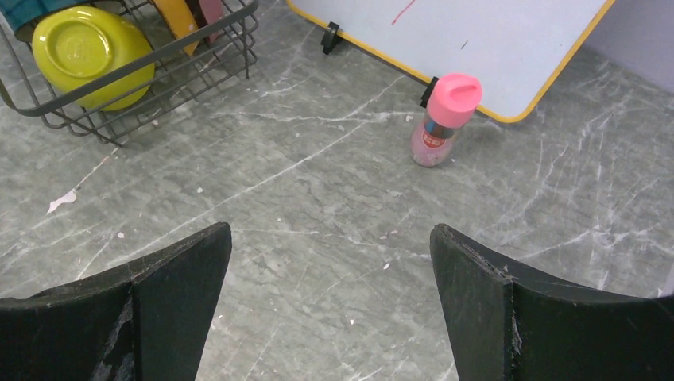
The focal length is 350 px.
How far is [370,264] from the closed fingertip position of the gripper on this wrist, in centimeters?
23.5

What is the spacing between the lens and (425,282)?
36.8cm

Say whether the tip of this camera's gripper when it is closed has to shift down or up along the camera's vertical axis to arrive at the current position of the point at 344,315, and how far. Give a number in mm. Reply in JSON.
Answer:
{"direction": "down", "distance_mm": 112}

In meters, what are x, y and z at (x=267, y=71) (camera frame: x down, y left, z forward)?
(-0.156, 0.101, 0.456)

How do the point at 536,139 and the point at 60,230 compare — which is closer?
the point at 60,230

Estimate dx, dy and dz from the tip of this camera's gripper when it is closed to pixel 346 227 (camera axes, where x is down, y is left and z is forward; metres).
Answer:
(0.024, -0.009, 0.237)

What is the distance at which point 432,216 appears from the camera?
394mm

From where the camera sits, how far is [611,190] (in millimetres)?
412

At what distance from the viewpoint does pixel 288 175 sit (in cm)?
40.5

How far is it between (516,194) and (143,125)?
45.9 cm

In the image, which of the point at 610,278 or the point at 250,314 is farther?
the point at 610,278

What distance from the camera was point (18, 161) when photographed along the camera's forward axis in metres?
0.401

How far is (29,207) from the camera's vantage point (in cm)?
38.2

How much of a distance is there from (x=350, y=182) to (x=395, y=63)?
0.546 ft

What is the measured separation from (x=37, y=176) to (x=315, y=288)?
34.7cm

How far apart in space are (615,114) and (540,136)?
0.375ft

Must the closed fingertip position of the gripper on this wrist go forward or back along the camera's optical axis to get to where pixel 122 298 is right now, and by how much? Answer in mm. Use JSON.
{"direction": "back", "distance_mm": 72}

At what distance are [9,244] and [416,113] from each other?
483 mm

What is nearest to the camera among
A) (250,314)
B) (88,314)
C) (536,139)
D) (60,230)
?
(88,314)

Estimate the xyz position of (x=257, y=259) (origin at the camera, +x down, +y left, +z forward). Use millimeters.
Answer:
(76, 92, 371)

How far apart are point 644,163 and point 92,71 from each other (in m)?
0.648

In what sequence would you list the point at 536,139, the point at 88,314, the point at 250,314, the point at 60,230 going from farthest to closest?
the point at 536,139
the point at 60,230
the point at 250,314
the point at 88,314

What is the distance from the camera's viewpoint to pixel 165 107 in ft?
1.418

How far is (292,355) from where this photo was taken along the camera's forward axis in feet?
1.113

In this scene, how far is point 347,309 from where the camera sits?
35.6 centimetres

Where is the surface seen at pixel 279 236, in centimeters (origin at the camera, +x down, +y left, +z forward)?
(5.2, 7.0, 38.0)
